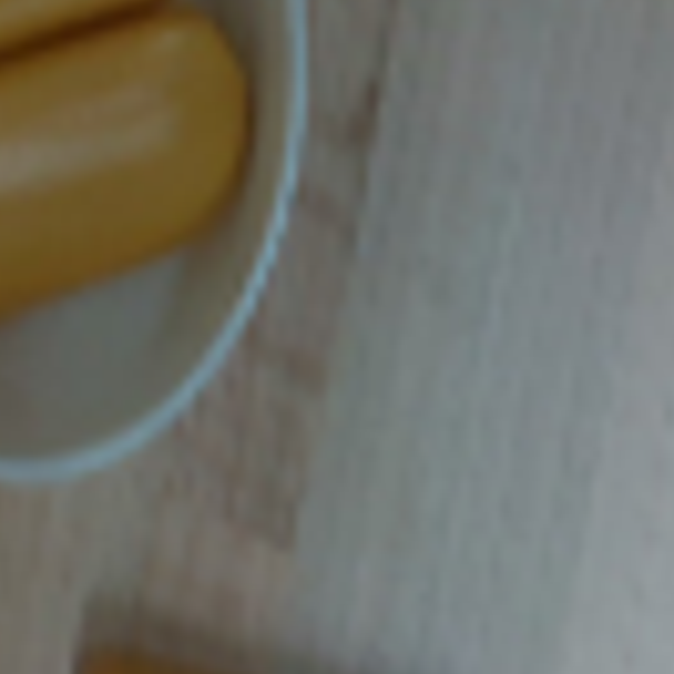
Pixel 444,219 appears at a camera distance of 30.2 centimeters.
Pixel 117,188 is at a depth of 28.1 centimeters.
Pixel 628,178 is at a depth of 30.5 centimeters.
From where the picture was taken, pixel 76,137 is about 27.9 centimeters away.
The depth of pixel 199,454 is 29.1 centimeters.
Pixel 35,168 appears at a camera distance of 27.9 centimeters.
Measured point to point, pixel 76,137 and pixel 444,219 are 8.6 centimeters apart.
